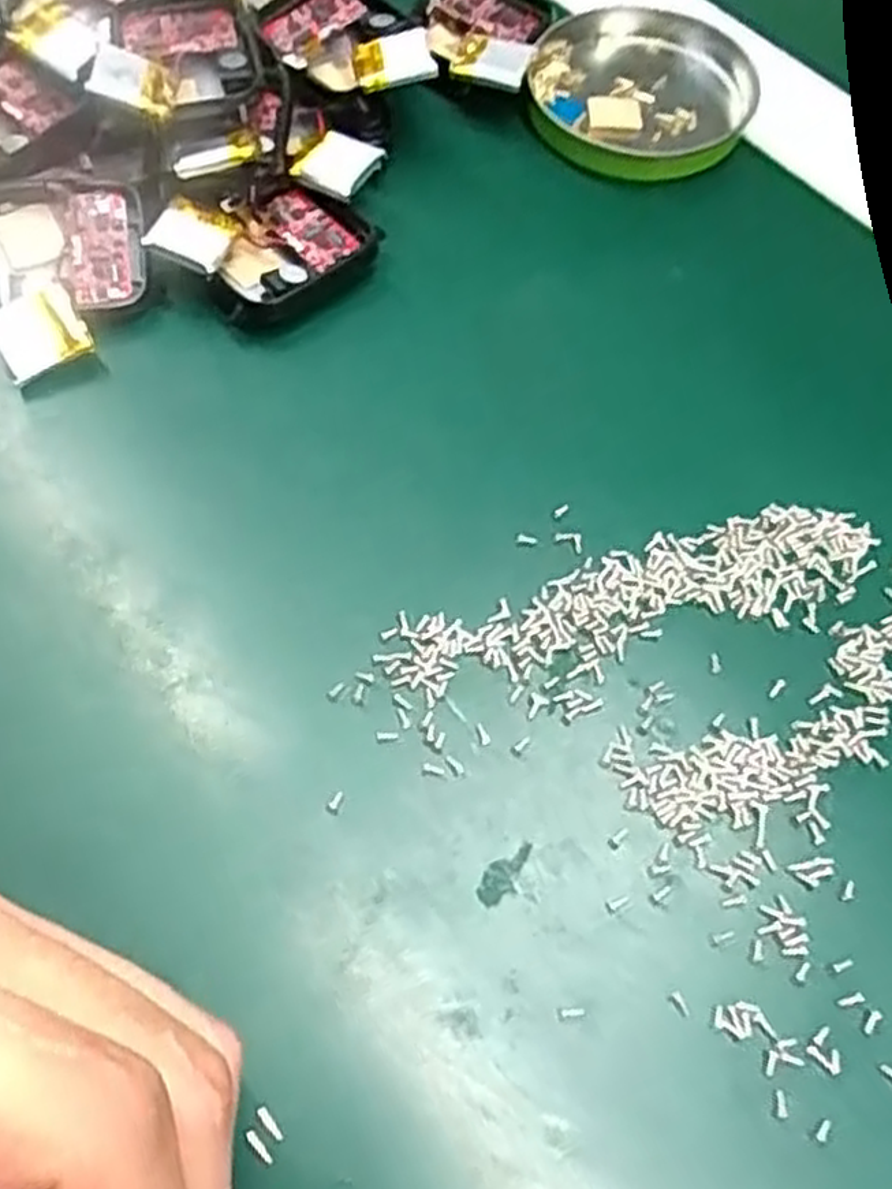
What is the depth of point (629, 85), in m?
0.296
